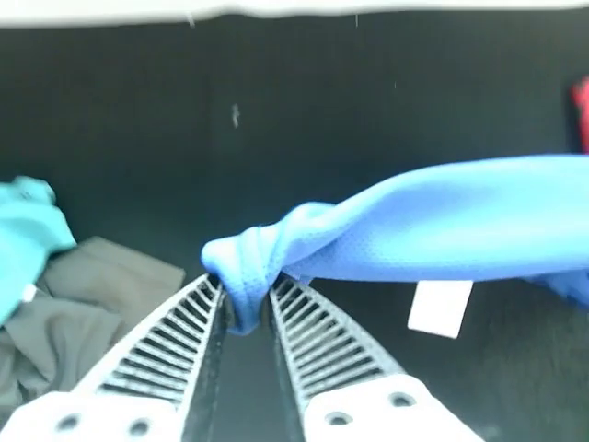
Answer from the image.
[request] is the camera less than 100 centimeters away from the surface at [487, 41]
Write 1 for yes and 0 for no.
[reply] 1
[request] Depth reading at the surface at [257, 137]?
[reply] 47.3 centimeters.
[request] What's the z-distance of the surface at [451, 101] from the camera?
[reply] 45.7 centimeters.
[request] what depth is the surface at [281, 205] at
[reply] 43.8 centimeters.
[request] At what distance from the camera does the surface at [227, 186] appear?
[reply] 45.6 centimeters.
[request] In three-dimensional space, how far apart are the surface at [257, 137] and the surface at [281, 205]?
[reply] 9.1 centimeters.
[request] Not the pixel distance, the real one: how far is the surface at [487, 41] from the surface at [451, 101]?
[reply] 9.5 centimeters.
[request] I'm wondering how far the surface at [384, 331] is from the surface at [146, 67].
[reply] 40.5 centimeters.
